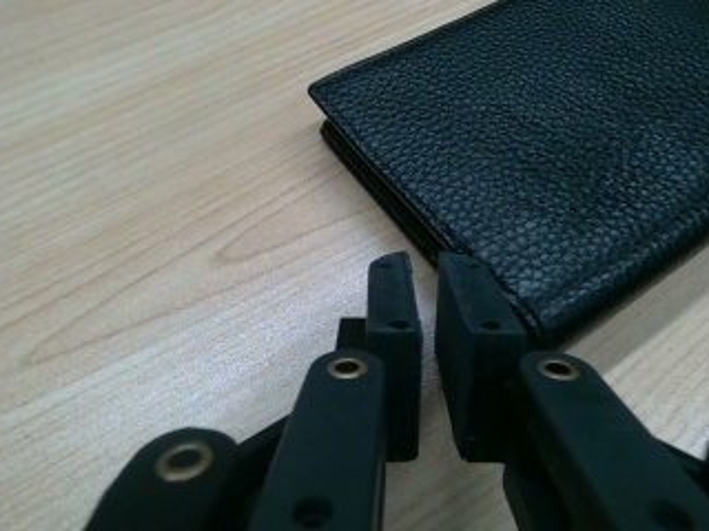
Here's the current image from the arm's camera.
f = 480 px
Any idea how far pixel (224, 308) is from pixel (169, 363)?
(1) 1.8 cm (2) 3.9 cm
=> (1)
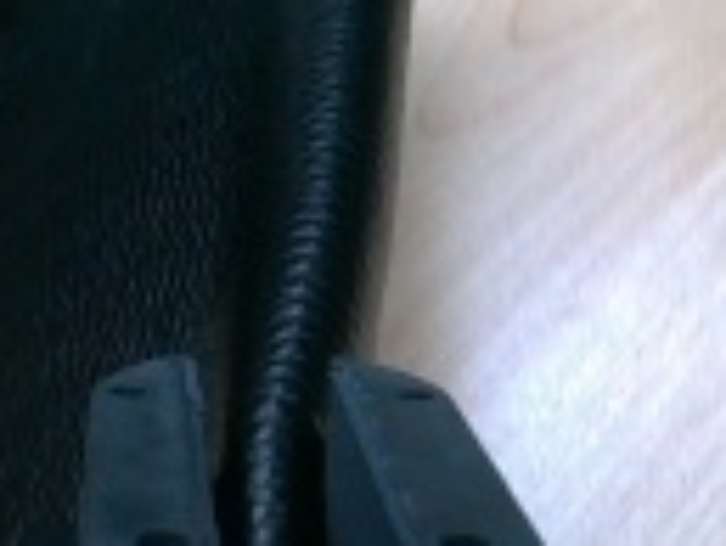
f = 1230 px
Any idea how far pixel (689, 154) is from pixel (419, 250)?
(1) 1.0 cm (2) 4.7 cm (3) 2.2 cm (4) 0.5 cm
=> (2)
